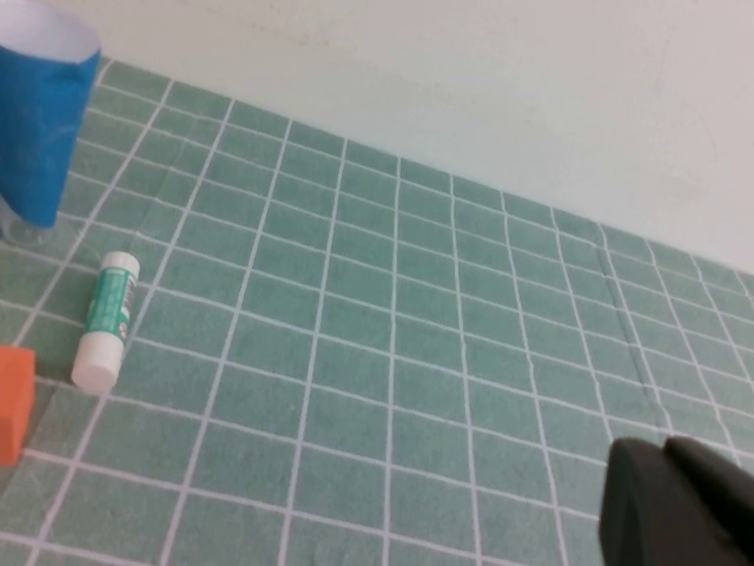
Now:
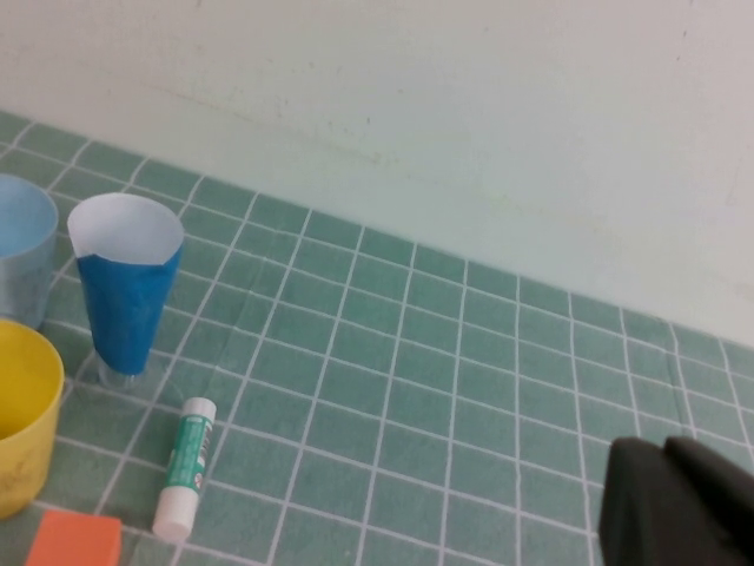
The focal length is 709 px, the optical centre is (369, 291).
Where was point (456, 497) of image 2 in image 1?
[402, 361]
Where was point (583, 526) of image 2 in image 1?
[530, 390]
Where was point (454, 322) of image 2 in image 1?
[389, 210]
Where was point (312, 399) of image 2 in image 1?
[246, 269]
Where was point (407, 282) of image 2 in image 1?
[339, 171]
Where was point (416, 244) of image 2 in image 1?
[347, 139]
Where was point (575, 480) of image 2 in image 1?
[519, 350]
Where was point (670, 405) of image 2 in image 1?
[604, 291]
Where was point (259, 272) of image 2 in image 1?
[181, 151]
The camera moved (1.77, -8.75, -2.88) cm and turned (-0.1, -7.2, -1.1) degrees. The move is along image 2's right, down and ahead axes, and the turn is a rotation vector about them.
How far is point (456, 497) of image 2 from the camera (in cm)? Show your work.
Same point in image 1: (402, 361)
Lens distortion: small
With the camera's turn undone = (402, 361) rotated by (0.1, 7.2, 1.1) degrees = (491, 362)
Disparity in y = 362 − 497 = -135 px
Pixels from centre = 362 − 291 = 71 px
Depth = (focal length × move down − pixels from centre × move ahead) ÷ disparity = (709 × (-8.75) − 71 × (-2.88)) ÷ (-135) = (-6203.75 − (-204.48)) ÷ (-135) = -5999.27 ÷ (-135) = 44.4 cm
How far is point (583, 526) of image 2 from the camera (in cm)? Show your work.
Same point in image 1: (530, 390)
Lens distortion: small
With the camera's turn undone = (530, 390) rotated by (0.1, 7.2, 1.1) degrees = (625, 396)
Disparity in y = 396 − 526 = -130 px
Pixels from centre = 396 − 291 = 105 px
Depth = (focal length × move down − pixels from centre × move ahead) ÷ disparity = (709 × (-8.75) − 105 × (-2.88)) ÷ (-130) = (-6203.75 − (-302.4)) ÷ (-130) = -5901.35 ÷ (-130) = 45.4 cm
